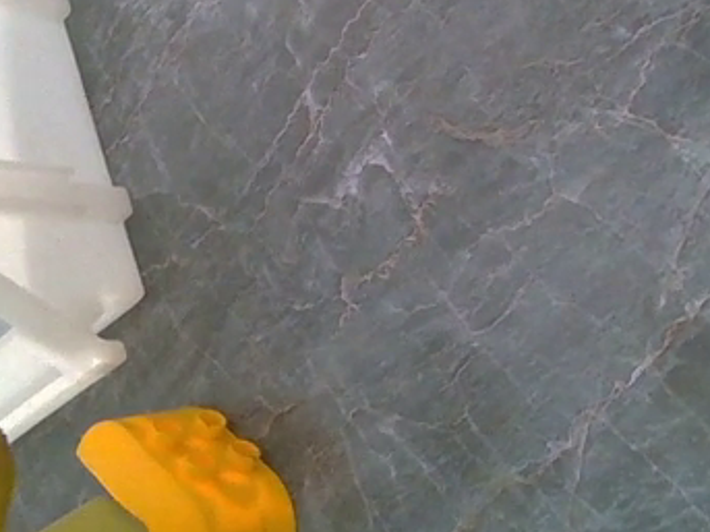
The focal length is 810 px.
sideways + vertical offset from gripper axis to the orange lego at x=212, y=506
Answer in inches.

left 2.1 inches and down 3.9 inches

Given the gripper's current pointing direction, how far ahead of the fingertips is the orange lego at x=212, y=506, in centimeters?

8.0 centimeters

